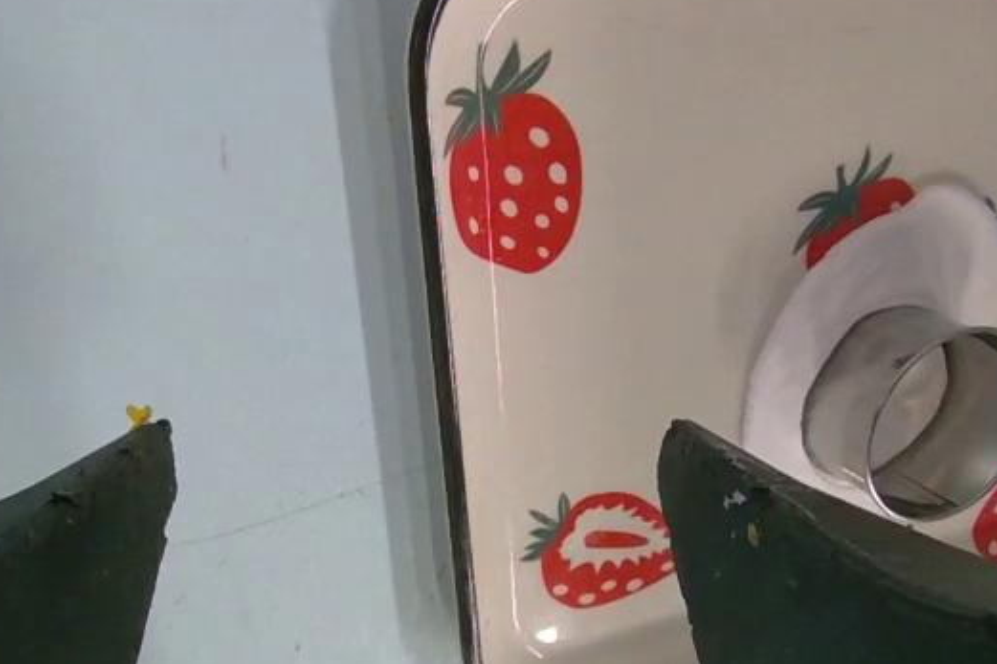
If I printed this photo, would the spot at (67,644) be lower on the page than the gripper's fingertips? Yes.
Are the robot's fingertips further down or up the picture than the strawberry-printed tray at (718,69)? In the picture, the robot's fingertips appear further down.
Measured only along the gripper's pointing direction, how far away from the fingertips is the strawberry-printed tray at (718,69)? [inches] The remaining forward travel before the fingers are even with the strawberry-printed tray is 5.3 inches.
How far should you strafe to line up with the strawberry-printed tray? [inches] Measured sideways from the fingers, the position of the strawberry-printed tray is 3.5 inches right.
